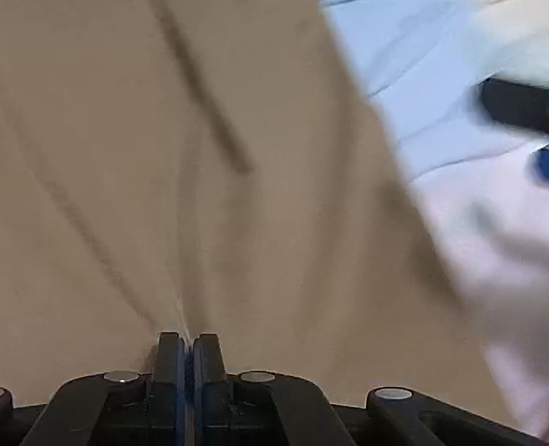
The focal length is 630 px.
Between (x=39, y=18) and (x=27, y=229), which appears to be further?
(x=39, y=18)

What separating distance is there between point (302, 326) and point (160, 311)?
2.37 inches

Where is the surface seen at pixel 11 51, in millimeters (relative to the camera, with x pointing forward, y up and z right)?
(312, 94, -143)

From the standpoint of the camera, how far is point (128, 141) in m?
0.30

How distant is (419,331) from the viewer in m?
0.28

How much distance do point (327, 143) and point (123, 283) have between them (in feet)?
0.43

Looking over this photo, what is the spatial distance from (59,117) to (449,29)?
307 mm

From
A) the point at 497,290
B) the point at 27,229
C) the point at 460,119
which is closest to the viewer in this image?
the point at 27,229

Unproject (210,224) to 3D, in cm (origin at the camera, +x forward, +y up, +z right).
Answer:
(28.2, -0.1, -2.9)

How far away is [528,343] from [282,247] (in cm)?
14.7

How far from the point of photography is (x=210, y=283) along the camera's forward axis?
263mm

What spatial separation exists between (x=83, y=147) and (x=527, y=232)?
258 millimetres

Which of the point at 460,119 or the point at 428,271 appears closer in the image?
the point at 428,271

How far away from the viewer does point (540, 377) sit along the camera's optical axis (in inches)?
11.84

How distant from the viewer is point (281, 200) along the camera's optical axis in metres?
0.30

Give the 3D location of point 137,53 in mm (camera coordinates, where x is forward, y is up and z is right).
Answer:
(335, 95, -75)

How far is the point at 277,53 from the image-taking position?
35.8 centimetres

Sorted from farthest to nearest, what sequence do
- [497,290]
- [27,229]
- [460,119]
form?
1. [460,119]
2. [497,290]
3. [27,229]

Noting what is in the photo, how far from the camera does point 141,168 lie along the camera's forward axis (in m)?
0.29

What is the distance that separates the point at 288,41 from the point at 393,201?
125 millimetres

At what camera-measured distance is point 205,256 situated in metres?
0.27

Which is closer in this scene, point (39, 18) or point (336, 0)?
point (39, 18)

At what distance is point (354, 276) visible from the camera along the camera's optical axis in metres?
0.28
